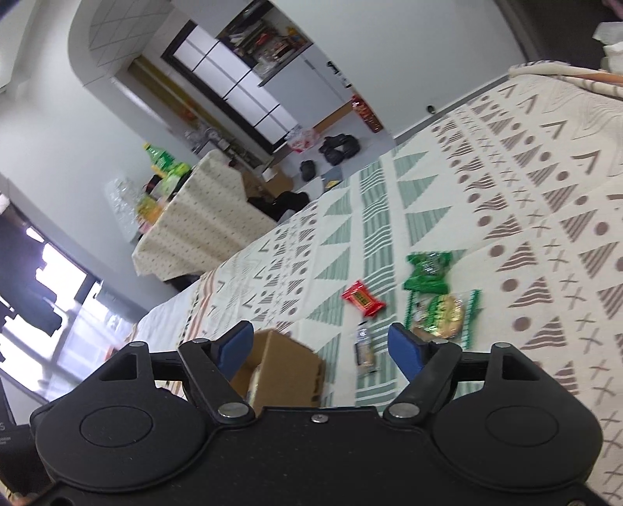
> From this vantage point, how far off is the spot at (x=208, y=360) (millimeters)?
79 millimeters
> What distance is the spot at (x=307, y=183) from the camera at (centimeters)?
200 centimeters
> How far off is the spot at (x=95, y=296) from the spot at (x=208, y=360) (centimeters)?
274 centimeters
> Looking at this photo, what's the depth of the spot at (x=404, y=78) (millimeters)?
1200 millimeters
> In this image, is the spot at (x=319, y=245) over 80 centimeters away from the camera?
no
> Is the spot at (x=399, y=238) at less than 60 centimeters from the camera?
yes
